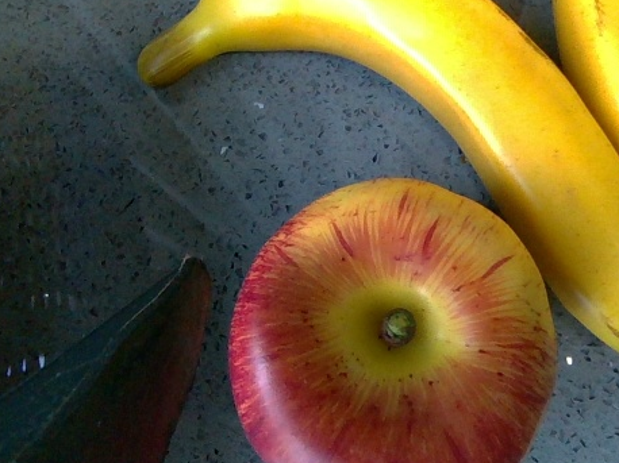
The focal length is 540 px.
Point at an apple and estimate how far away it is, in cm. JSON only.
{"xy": [391, 352], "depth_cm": 10.5}
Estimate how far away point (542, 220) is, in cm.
14.5
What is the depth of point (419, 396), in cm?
9.9
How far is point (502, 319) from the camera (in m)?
0.102
